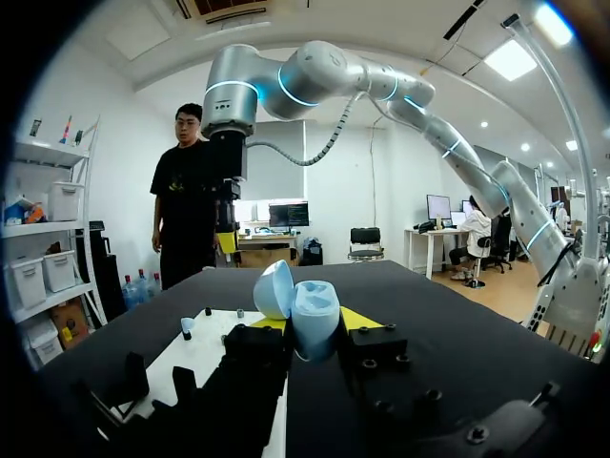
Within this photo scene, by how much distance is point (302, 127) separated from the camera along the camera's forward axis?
2.778 m

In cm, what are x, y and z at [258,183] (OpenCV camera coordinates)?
(-81.8, -72.2, 280.8)

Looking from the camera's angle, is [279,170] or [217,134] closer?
[217,134]

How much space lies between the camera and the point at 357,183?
281.4 cm

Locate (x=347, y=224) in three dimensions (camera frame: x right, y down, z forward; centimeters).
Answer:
(46.4, -11.7, 282.1)

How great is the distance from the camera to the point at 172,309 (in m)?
0.294

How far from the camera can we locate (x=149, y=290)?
4.339 ft

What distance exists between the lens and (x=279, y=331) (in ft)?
0.265

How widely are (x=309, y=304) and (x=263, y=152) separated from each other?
120.32 inches

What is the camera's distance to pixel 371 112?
2.444m

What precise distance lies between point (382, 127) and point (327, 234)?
1.966m

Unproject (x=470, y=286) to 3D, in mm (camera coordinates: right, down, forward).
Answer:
(1912, 659, 1855)

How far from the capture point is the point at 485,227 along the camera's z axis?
1.673 meters

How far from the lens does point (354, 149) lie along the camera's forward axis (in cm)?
280.2

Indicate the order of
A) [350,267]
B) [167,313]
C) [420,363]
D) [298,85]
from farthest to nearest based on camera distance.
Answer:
[350,267]
[167,313]
[298,85]
[420,363]

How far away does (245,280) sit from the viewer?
0.515 meters

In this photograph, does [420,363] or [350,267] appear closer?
[420,363]

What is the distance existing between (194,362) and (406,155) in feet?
10.564

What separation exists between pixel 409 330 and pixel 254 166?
9.760ft

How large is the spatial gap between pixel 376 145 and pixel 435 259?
2.006 meters

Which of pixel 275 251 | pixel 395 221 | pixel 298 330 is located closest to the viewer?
pixel 298 330

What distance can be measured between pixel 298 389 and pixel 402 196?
292.5cm

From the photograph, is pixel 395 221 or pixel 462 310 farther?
pixel 395 221
